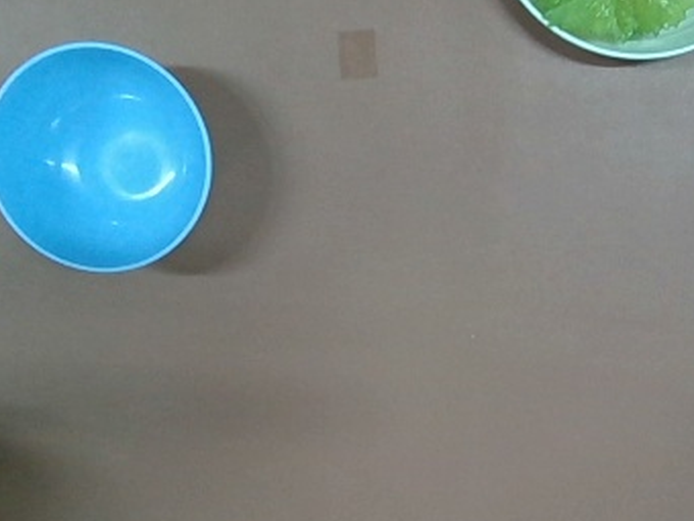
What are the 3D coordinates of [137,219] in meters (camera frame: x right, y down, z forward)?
(-0.135, -0.026, 0.537)

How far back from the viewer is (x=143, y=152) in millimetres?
536

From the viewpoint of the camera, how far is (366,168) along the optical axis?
1.737 feet

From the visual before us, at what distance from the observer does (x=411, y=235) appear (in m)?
0.532

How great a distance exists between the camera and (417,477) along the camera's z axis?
554 millimetres

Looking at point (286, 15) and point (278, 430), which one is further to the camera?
point (278, 430)

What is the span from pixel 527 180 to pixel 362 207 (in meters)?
0.111

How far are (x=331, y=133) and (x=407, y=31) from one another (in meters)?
0.081

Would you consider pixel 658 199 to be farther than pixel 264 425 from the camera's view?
No

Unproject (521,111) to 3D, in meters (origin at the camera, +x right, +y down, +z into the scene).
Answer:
(0.115, -0.097, 0.515)

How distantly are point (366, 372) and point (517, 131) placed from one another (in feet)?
0.630

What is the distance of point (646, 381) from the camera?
0.531 m

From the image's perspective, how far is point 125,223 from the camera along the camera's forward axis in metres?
0.536

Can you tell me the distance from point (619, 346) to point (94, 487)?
1.262 feet

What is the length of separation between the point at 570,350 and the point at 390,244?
0.472 ft

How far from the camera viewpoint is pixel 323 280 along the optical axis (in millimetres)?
542

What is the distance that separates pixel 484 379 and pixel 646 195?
166mm

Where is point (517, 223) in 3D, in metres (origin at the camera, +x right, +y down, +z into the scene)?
(0.115, -0.024, 0.525)

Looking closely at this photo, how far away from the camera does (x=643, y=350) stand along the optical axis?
528 millimetres

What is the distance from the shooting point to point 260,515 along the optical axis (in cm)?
56.8

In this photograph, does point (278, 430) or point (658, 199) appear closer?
point (658, 199)
